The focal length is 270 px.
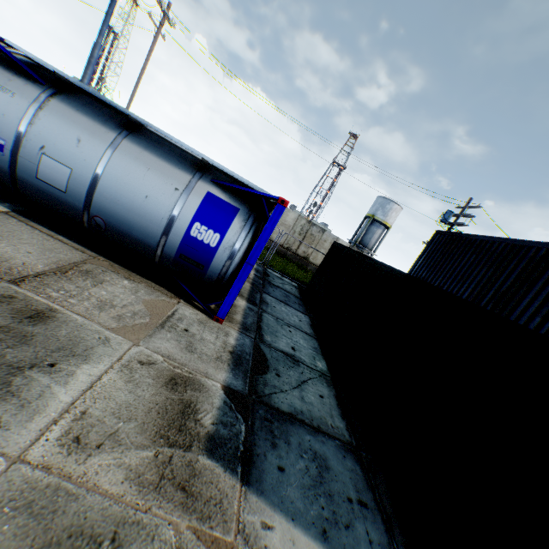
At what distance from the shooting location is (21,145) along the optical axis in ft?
17.2

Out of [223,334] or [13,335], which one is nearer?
[13,335]

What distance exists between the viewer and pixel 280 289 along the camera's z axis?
11.9m

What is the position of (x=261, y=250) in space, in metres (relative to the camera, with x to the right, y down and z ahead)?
(-0.28, -0.49, 5.73)

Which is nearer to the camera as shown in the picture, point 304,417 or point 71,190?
point 304,417

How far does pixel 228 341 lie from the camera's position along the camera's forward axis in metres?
5.57

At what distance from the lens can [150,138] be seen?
5715 millimetres

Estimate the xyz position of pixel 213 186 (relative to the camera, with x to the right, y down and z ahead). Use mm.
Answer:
(-1281, -1837, 5734)

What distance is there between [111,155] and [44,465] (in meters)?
5.16

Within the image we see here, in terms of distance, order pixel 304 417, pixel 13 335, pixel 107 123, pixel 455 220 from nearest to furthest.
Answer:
1. pixel 13 335
2. pixel 304 417
3. pixel 107 123
4. pixel 455 220

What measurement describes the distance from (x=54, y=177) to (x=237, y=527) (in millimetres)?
6494

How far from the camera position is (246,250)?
229 inches

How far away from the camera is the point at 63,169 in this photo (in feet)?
17.6

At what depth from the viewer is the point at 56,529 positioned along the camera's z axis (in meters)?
1.94

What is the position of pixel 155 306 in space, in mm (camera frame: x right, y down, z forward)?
(-2308, 625, 5332)

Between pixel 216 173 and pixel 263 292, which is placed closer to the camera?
pixel 216 173

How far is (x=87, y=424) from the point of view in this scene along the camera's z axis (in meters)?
2.70

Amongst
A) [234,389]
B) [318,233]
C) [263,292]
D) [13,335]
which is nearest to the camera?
[13,335]

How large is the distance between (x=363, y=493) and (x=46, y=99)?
8570mm

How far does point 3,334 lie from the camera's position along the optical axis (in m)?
3.10

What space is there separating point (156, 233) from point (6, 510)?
15.0 ft

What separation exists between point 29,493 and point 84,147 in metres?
5.55

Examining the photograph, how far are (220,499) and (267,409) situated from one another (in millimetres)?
1643
